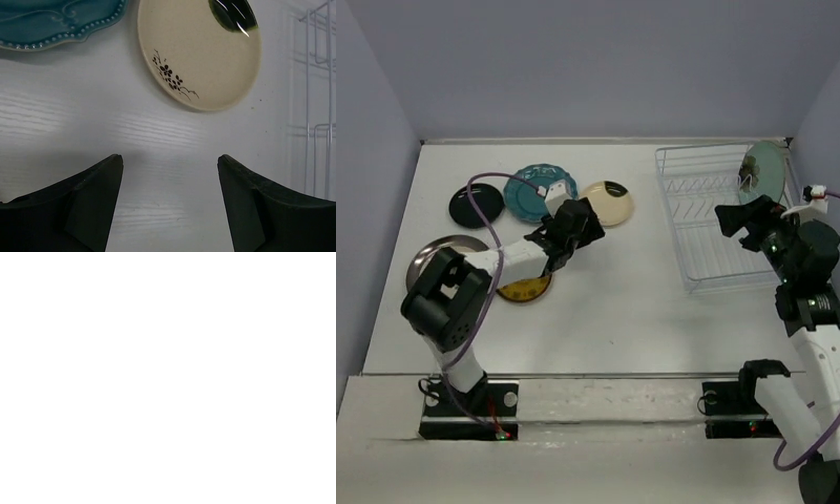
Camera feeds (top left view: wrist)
Is the cream plate @ (199,55) positioned less than 0.3 meters from the arm's fingertips? Yes or no?

Yes.

